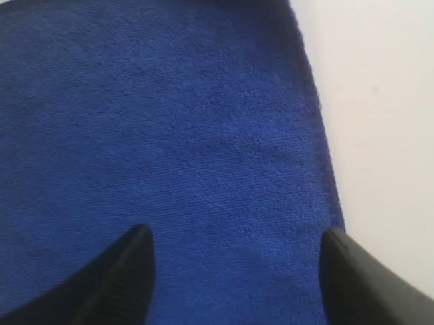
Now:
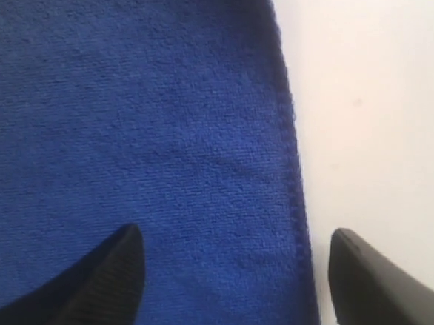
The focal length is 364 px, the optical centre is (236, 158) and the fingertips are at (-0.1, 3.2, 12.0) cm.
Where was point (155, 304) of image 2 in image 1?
[216, 271]
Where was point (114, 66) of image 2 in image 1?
[170, 78]
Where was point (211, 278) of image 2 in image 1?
[261, 247]
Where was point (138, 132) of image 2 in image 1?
[192, 130]
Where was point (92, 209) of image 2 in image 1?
[161, 195]
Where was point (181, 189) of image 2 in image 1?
[230, 174]
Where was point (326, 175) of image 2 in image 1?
[352, 154]
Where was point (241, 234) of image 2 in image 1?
[283, 209]
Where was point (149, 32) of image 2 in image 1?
[195, 47]
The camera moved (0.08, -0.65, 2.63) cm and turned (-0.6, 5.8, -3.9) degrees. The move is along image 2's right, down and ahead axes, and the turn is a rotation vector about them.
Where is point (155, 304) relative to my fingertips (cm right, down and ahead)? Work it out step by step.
Same point in image 1: (216, 271)
Lens distortion: small
With the camera's turn undone = (216, 271) rotated by (0.6, -5.8, 3.9) degrees = (171, 265)
Disparity in y = 265 - 304 = -39 px
Pixels from centre = 265 - 158 = 107 px
Depth = (focal length * move down - pixels from centre * move ahead) / disparity = (364 * (-0.65) - 107 * 2.63) / (-39) = (-236.6 - 281.41) / (-39) = -518.01 / (-39) = 13.3 cm
Right of the camera = (x - centre x) * depth / focal length = (155 - 236) * 13.3 / 364 = -3.0 cm
Down from the camera = (y - centre y) * depth / focal length = (304 - 158) * 13.3 / 364 = 5.3 cm
Offset = (right, down, depth) - fingertips = (-3.0, 5.3, 13.3) - (-0.1, 3.2, 12.0) = (-2.9, 2.1, 1.3) cm
If I closed now, would that point be between the fingertips? no
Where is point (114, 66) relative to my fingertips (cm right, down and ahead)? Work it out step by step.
Same point in image 1: (170, 78)
Lens distortion: small
With the camera's turn undone = (170, 78) rotated by (0.6, -5.8, 3.9) degrees = (137, 66)
Disparity in x = 137 - 114 = 23 px
Pixels from centre = 137 - 236 = -99 px
Depth = (focal length * move right - pixels from centre * move ahead) / disparity = (364 * 0.08 - (-99) * 2.63) / 23 = (29.12 - (-260.37)) / 23 = 289.49 / 23 = 12.6 cm
Right of the camera = (x - centre x) * depth / focal length = (114 - 236) * 12.6 / 364 = -4.2 cm
Down from the camera = (y - centre y) * depth / focal length = (66 - 158) * 12.6 / 364 = -3.2 cm
Offset = (right, down, depth) - fingertips = (-4.2, -3.2, 12.6) - (-0.1, 3.2, 12.0) = (-4.1, -6.4, 0.6) cm
If I closed now, would that point be between the fingertips? no
